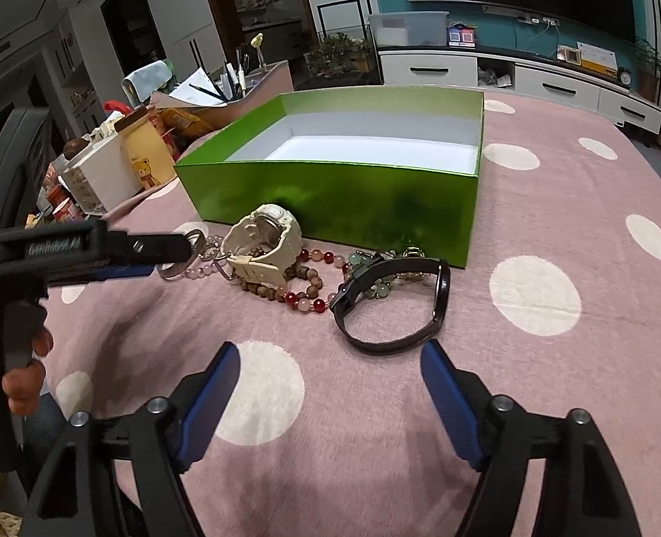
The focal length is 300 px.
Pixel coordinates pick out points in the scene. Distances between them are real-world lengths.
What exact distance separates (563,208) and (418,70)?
1.701m

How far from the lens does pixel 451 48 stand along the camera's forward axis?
1.270m

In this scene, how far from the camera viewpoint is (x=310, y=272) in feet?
0.701

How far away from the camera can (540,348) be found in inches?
5.54

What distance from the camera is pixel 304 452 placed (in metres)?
0.134

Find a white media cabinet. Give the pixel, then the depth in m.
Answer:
[519,75], 1.193 m

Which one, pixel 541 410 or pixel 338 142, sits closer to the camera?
pixel 541 410

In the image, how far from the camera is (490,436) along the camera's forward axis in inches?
2.38

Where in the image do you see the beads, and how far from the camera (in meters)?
(307, 287), 0.205 meters

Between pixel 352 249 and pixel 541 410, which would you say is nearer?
pixel 541 410

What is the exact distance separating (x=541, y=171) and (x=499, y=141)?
8.1 cm

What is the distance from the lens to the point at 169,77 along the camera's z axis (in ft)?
1.814

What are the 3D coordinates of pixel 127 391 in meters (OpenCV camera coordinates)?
(-0.156, 0.095, 0.175)

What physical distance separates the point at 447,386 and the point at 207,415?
77 millimetres

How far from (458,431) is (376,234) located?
0.154 metres

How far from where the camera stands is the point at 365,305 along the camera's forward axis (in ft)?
0.629

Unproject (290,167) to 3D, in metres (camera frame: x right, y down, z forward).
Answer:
(-0.028, -0.069, 0.195)

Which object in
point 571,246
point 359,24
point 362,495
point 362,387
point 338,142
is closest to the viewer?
point 362,495

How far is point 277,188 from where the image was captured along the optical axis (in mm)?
217
